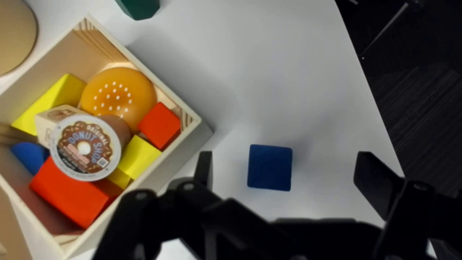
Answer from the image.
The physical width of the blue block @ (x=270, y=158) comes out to 1.1 inches.
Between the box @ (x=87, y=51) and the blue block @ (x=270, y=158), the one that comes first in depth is the blue block.
